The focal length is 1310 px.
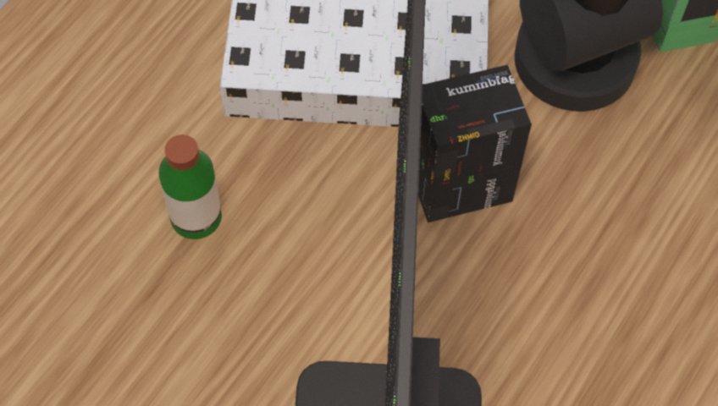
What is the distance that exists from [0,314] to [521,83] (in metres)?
0.57

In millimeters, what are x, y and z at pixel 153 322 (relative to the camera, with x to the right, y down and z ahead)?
(-194, 113, 1234)

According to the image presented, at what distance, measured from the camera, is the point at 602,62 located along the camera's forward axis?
132.1 cm

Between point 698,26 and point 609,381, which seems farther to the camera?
point 698,26

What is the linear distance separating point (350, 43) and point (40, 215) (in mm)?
353

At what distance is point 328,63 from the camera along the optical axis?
1.31 meters

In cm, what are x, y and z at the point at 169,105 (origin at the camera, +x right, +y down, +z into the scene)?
(-19.5, -10.1, 134.7)

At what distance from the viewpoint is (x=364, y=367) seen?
120.5 cm

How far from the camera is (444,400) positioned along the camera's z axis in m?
1.19

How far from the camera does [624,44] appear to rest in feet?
4.22

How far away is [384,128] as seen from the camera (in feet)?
4.39

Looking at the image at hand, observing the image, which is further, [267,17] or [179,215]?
[267,17]

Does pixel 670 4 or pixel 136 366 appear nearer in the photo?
pixel 136 366

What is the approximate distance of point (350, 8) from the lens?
1.34 m

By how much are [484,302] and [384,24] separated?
0.998 feet

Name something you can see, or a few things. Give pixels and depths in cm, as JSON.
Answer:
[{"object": "bottle", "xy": [190, 189], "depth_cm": 119.1}]

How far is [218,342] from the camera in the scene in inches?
48.25

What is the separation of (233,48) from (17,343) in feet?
1.18
